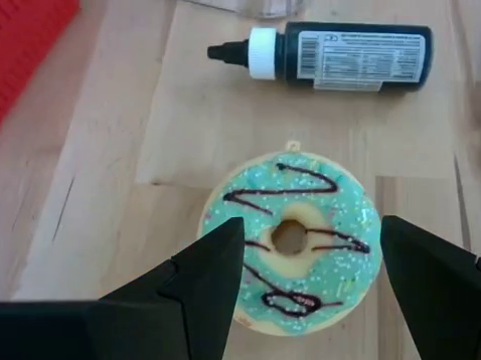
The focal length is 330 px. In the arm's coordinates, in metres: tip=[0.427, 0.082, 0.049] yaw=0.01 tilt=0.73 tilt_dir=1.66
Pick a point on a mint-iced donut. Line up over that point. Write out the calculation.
Mint-iced donut: at (303, 288)
Going straight down, the gripper lands at: (319, 248)
Gap right in the picture: about -0.007 m
Gap up in the picture: about -0.016 m
Picture right, in the arm's axes = (cos(yaw), sin(yaw)) = (cos(0.01), sin(0.01)) = (1.000, 0.010)
Picture up, in the arm's axes = (-sin(yaw), cos(yaw)) = (-0.010, 1.000)
Move = gap right * picture right + gap up * picture up = -0.007 * (1.000, 0.010) + (-0.016) * (-0.010, 1.000) = (-0.007, -0.016) m
New position = tip + move = (0.427, 0.082) + (-0.007, -0.016) = (0.420, 0.066) m
Length of the move = sqrt((-0.007)^2 + (-0.016)^2) = 0.017 m
Lined up before moving (within 0.02 m)? 0.017 < 0.02, so yes
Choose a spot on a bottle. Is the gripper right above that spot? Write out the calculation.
Bottle: at (327, 55)
Going straight down, the gripper lands at: (319, 248)
Gap right in the picture: about 0.007 m
Gap up in the picture: about 0.097 m
Picture right, in the arm's axes = (cos(yaw), sin(yaw)) = (cos(0.01), sin(0.01)) = (1.000, 0.010)
Picture up, in the arm's axes = (-sin(yaw), cos(yaw)) = (-0.010, 1.000)
Move = gap right * picture right + gap up * picture up = 0.007 * (1.000, 0.010) + 0.097 * (-0.010, 1.000) = (0.006, 0.097) m
New position = tip + move = (0.427, 0.082) + (0.006, 0.097) = (0.433, 0.179) m
Length of the move = sqrt(0.006^2 + 0.097^2) = 0.097 m
Lined up (within 0.02 m)? 0.097 >= 0.02, so no
